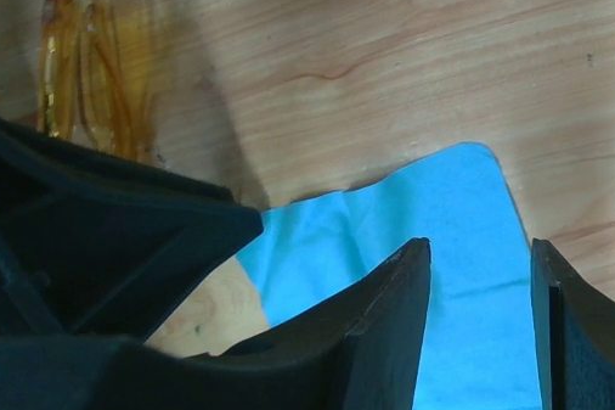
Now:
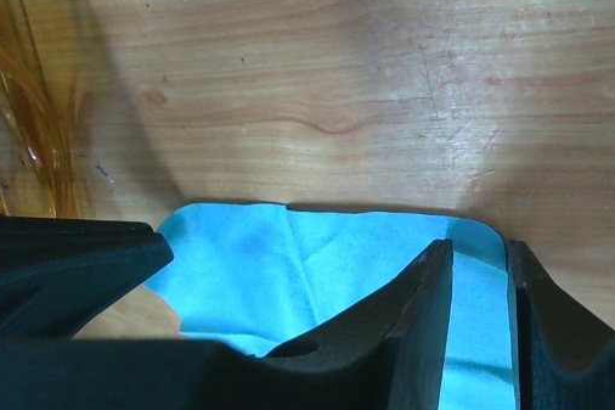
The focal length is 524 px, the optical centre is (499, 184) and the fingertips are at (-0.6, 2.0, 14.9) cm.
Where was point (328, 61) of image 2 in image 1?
[329, 23]
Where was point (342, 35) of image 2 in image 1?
[336, 2]
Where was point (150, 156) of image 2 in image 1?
[199, 135]
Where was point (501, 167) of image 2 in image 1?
[456, 72]
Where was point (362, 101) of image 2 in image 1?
[354, 47]
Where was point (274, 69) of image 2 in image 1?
[291, 40]
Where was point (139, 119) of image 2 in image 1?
[192, 106]
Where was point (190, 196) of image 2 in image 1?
[230, 164]
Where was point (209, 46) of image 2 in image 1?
[245, 34]
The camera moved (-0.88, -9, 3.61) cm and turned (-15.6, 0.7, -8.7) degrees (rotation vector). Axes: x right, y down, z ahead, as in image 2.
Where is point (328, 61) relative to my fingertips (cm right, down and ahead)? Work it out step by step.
Match in image 1: (329, 23)
Lens distortion: small
With the camera's turn undone = (329, 23) rotated by (15.6, -0.7, 8.7) degrees = (339, -183)
Shift in y = -183 - 61 = -244 px
Pixels from centre = -183 - 184 = -367 px
Depth = (focal length · move down - pixels from centre · move ahead) / shift = (524 · (-9) - (-367) · 3.61) / (-244) = (-4716 - (-1324.87)) / (-244) = -3391.13 / (-244) = 13.9 cm
Right of the camera = (x - centre x) · depth / focal length = (328 - 499) · 13.9 / 524 = -4.5 cm
Down from the camera = (y - centre y) · depth / focal length = (61 - 184) · 13.9 / 524 = -3.3 cm
Offset = (right, down, depth) - fingertips = (-4.5, -3.3, 13.9) - (-0.6, 2.0, 14.9) = (-3.9, -5.3, -1.0) cm
Between the fingers? no
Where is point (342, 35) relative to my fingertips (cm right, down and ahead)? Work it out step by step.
Match in image 1: (336, 2)
Lens distortion: small
With the camera's turn undone = (336, 2) rotated by (15.6, -0.7, 8.7) degrees = (349, -209)
Shift in y = -209 - 35 = -244 px
Pixels from centre = -209 - 184 = -393 px
Depth = (focal length · move down - pixels from centre · move ahead) / shift = (524 · (-9) - (-393) · 3.61) / (-244) = (-4716 - (-1418.73)) / (-244) = -3297.27 / (-244) = 13.5 cm
Right of the camera = (x - centre x) · depth / focal length = (342 - 499) · 13.5 / 524 = -4.0 cm
Down from the camera = (y - centre y) · depth / focal length = (35 - 184) · 13.5 / 524 = -3.8 cm
Offset = (right, down, depth) - fingertips = (-4.0, -3.8, 13.5) - (-0.6, 2.0, 14.9) = (-3.4, -5.8, -1.4) cm
Between the fingers? no
